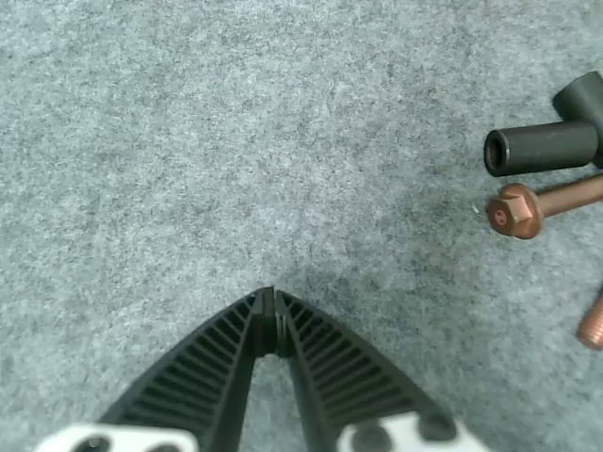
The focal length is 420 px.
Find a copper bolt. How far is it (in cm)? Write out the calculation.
Position in the image: (518, 212)
Opposite edges: (488, 214), (589, 204)
Span in pixels = √((589 - 488)² + (214 - 204)²) = 101 px
Physical span ≈ 3.7 cm
Distance = focal length · physical span / span in pixels = 420 · 3.7 / 101 = 15.4 cm
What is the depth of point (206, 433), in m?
0.07
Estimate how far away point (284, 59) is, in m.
0.18
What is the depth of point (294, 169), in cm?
17.1
